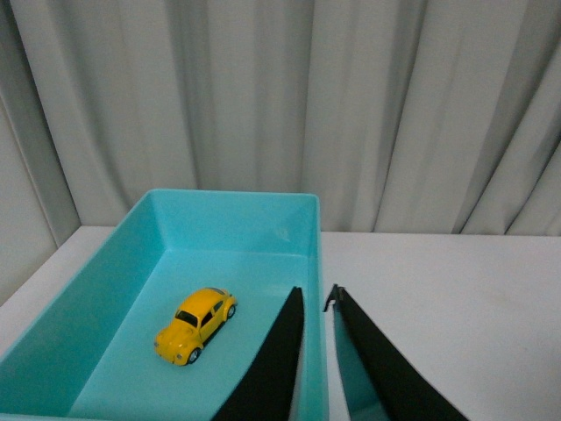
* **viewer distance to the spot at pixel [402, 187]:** 52.9 centimetres
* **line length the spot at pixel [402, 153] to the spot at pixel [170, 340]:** 38.4 centimetres
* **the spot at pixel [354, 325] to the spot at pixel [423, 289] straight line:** 44.0 centimetres
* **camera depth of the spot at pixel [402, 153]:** 49.4 centimetres
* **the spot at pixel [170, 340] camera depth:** 35.8 centimetres
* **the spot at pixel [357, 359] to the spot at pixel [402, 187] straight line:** 48.9 centimetres
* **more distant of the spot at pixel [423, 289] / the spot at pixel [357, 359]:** The spot at pixel [423, 289]
